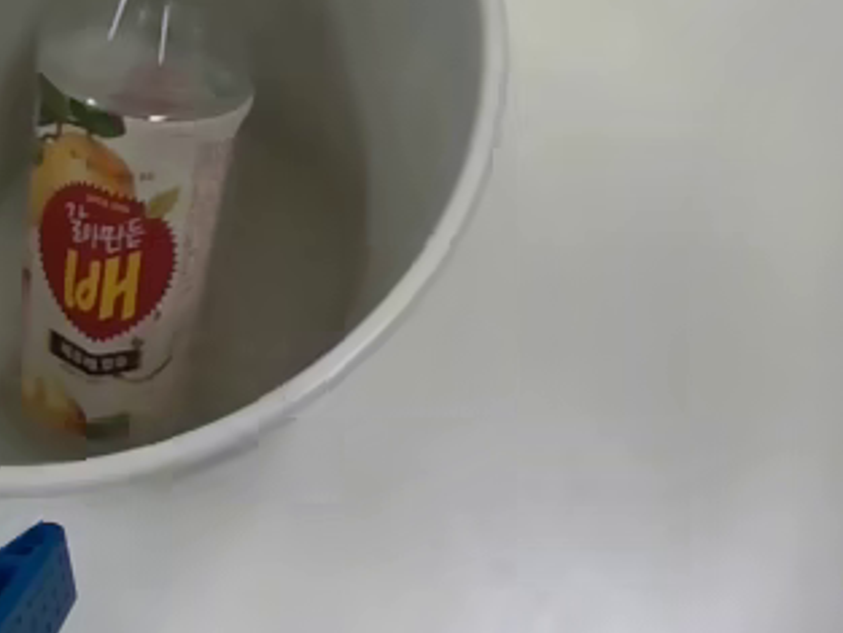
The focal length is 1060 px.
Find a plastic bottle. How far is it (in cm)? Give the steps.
Location: (144, 87)
Endpoints: (36, 135), (229, 146)
Span in pixels = √((229 - 36)² + (146 - 135)²) = 193 px
Actual span ≈ 6.0 cm
Distance = focal length × actual span / span in pixels = 1060 × 6.0 / 193 = 33.0 cm
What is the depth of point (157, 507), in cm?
42.9
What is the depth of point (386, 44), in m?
0.33
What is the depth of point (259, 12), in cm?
38.4
